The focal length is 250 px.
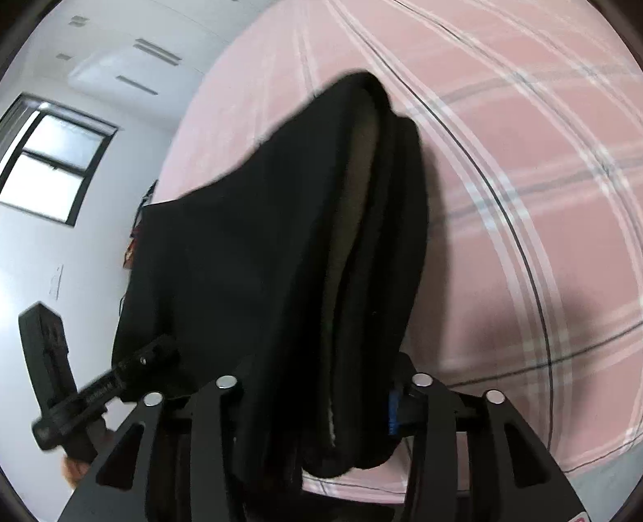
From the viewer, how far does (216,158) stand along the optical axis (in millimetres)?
310

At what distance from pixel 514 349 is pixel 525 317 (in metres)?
0.014

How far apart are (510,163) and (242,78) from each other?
1.643 ft

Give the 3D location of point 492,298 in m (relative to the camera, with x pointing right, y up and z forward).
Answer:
(0.071, -0.015, 0.086)

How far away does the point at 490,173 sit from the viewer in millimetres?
99

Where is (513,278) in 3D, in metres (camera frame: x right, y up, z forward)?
(0.080, -0.006, 0.082)

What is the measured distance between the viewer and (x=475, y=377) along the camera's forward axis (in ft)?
0.271

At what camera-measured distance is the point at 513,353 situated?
7.5 centimetres

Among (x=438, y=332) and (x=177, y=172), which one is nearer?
(x=438, y=332)

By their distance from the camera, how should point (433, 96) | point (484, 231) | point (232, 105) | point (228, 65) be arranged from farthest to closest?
point (228, 65), point (232, 105), point (433, 96), point (484, 231)

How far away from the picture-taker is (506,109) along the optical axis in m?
0.096

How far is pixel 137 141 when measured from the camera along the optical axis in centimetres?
180.5

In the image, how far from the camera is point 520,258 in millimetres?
82

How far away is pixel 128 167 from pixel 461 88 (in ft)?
8.644

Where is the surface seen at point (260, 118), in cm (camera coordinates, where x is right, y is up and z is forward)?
(-7.2, 16.9, 25.7)

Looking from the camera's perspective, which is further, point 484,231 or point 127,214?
point 127,214

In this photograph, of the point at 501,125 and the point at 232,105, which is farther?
the point at 232,105

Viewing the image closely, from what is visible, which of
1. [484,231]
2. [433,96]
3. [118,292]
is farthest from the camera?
[118,292]

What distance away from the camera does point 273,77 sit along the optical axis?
0.282 metres

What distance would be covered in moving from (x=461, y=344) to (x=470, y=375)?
1.5cm

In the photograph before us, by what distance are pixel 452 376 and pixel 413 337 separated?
0.085ft

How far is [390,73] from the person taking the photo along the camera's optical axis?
0.155m

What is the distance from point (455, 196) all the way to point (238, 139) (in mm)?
269
